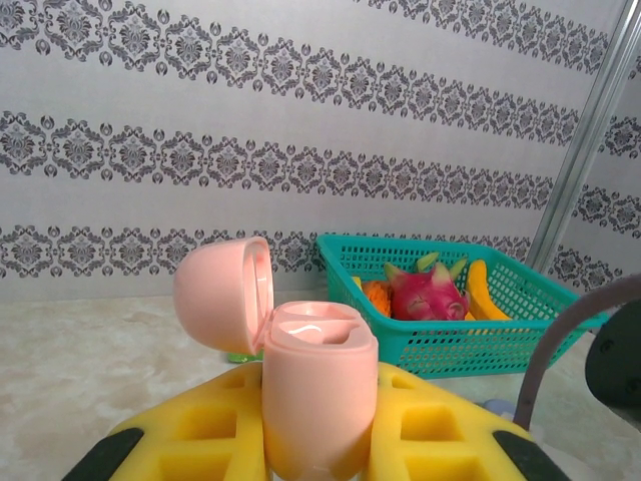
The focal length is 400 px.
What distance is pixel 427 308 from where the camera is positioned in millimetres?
515

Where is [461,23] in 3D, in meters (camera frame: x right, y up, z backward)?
(0.226, 0.338, -0.599)

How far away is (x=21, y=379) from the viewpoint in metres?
0.389

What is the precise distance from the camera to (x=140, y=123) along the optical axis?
19.06 inches

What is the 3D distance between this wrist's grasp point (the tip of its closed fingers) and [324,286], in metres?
0.595

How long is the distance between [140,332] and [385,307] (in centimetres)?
32.2

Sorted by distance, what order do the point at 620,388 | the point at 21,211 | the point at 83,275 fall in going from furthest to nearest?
the point at 83,275, the point at 21,211, the point at 620,388

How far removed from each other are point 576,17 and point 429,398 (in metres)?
0.856

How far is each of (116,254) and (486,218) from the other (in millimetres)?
662

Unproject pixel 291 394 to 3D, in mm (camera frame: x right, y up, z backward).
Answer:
(-3, -24, -63)

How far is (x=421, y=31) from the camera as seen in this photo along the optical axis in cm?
57.9

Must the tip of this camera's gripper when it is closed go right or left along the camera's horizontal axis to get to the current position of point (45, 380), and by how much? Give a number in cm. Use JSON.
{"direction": "left", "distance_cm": 27.2}

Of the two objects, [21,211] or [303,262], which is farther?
[303,262]

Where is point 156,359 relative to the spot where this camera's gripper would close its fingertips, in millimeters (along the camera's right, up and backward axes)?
(-181, -98, -356)

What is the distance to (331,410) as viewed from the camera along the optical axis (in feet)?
0.204

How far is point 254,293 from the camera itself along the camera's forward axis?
0.084 m

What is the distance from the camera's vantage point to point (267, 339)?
6.8 centimetres

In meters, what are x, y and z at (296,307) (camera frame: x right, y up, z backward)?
(-0.004, -0.014, -0.090)

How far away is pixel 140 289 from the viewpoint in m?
0.562

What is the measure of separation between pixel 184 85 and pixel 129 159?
11.6 cm

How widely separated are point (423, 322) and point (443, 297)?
0.117 m

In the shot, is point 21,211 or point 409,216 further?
point 409,216

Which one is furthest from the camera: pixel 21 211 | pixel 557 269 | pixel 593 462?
pixel 557 269

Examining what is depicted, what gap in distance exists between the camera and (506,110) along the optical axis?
0.697 metres

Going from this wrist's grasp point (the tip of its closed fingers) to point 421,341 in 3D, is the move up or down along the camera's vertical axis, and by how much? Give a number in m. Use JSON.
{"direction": "down", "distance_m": 0.074}

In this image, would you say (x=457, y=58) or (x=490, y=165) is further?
(x=490, y=165)
